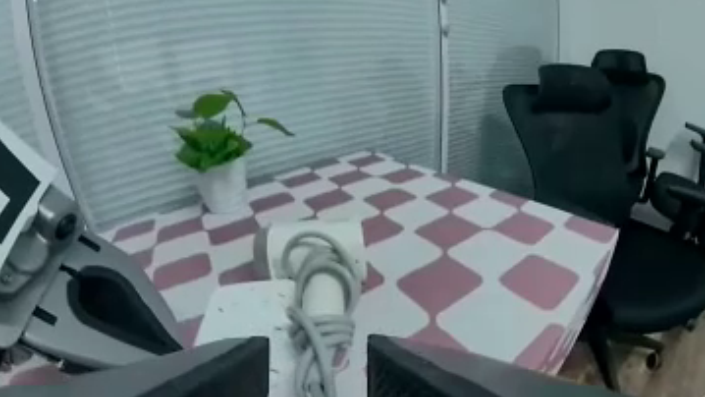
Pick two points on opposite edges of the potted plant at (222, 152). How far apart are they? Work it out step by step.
Real size ~ 12.8 cm
Opposite edges: (177, 158), (249, 149)
Size in pixels = sqrt((249 - 177)**2 + (158 - 149)**2) = 73 px
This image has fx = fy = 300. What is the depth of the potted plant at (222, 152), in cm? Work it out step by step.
Distance from the camera = focal length * real size / size in pixels = 300 * 12.8 / 73 = 52.6 cm
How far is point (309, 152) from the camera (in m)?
0.775
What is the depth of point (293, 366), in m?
0.200
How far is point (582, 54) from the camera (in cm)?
136.6
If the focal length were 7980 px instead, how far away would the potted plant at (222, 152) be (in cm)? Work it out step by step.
Distance from the camera = focal length * real size / size in pixels = 7980 * 12.8 / 73 = 1399.2 cm
